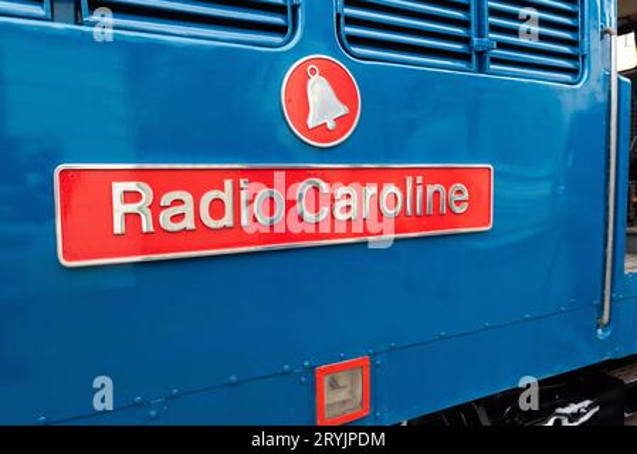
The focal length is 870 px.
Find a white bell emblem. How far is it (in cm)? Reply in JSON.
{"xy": [322, 101], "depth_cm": 237.9}
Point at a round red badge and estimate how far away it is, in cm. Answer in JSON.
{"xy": [321, 101], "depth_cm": 237.8}
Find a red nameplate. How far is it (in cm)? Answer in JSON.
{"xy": [256, 207], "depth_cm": 229.2}
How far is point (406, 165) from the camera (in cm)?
254.9
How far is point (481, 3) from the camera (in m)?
2.75
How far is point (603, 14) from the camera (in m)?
3.13
